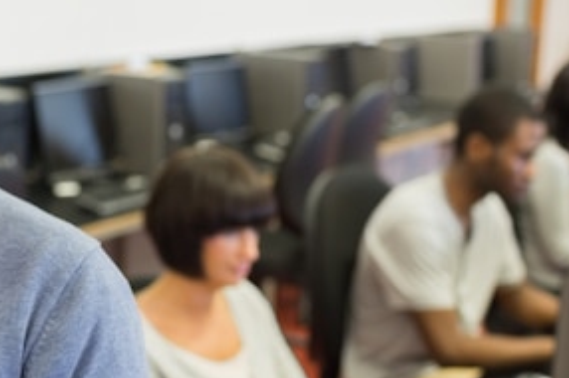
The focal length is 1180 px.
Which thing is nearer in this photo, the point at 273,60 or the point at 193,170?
the point at 193,170

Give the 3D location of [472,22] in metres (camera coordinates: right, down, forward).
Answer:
(1.23, -1.09, 8.04)

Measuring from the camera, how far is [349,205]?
9.14 feet

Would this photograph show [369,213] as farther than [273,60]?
No

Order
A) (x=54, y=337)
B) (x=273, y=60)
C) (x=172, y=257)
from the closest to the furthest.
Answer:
(x=54, y=337) < (x=172, y=257) < (x=273, y=60)

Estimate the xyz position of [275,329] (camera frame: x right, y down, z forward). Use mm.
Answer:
(-16, 255, 2140)

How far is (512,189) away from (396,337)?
0.47 meters

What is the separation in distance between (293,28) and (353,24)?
683 mm

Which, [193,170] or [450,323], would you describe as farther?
[450,323]

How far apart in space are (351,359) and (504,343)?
0.34 m

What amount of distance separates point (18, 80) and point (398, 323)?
6.84ft

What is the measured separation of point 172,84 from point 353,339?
1950 mm

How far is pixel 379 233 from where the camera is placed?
2.68m

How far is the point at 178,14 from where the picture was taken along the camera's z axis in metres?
5.29

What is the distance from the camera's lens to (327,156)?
433 cm

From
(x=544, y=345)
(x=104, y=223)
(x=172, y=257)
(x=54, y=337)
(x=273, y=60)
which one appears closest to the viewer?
(x=54, y=337)

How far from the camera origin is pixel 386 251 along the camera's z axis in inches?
104

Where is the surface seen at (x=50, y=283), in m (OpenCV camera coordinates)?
(-0.18, 0.07, 0.92)

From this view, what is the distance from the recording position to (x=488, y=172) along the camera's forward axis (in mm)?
2807

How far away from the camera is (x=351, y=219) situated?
110 inches

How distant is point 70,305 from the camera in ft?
2.98

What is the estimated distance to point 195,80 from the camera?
4946 mm

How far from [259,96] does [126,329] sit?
4.48 meters
